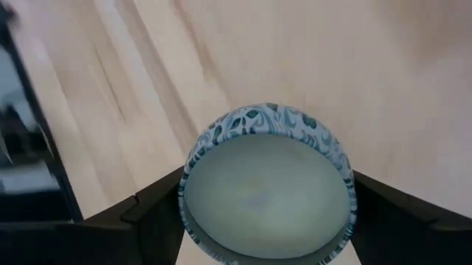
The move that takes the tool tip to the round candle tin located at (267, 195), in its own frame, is 2 mm right, 0 mm down and 16 mm back.
